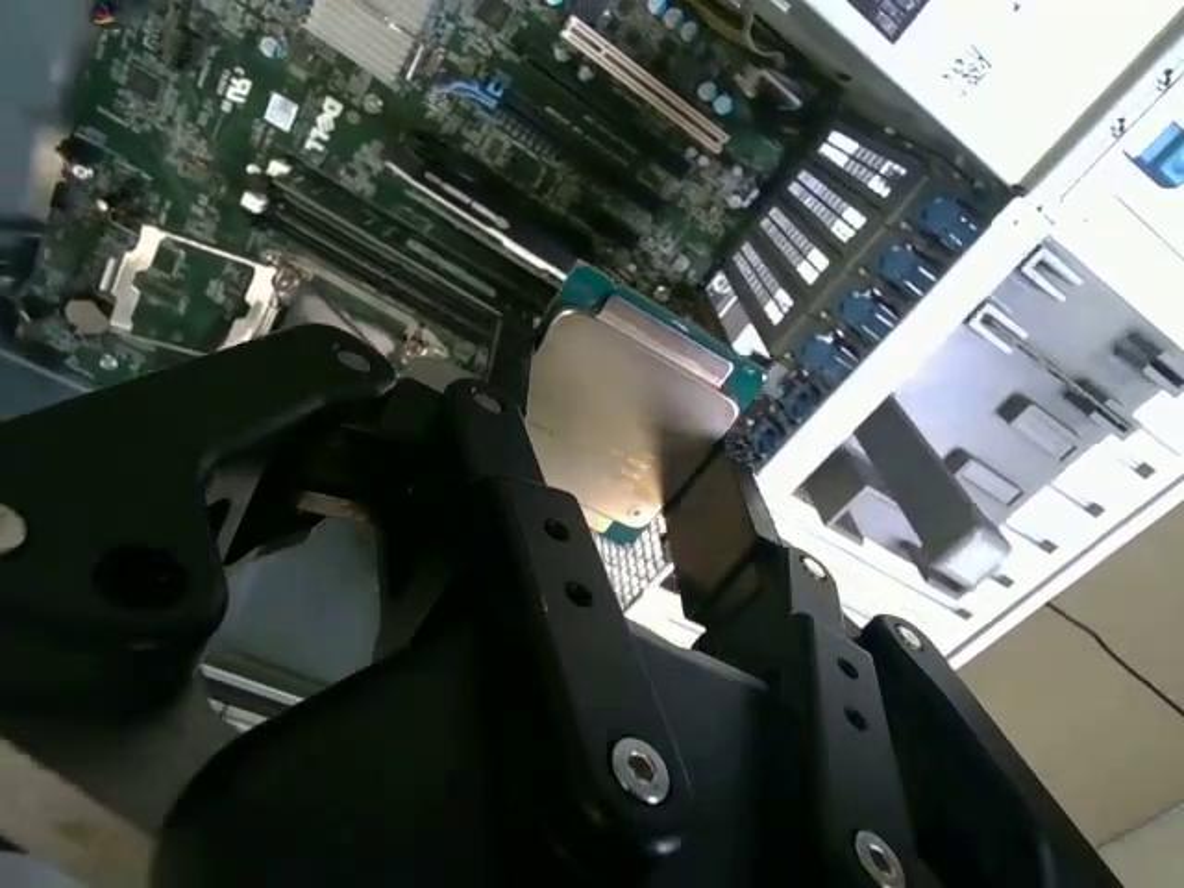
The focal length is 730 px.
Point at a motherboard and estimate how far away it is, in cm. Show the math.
Position in the image: (631, 165)
Edge pixels: (56, 192), (761, 192)
Apparent span = 761 - 56 = 705 px
Actual span ≈ 33.8 cm
Distance from the camera = focal length × actual span / apparent span = 730 × 33.8 / 705 = 35.0 cm
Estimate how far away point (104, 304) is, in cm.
37.4
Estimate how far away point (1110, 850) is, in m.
2.443
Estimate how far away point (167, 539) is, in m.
0.066
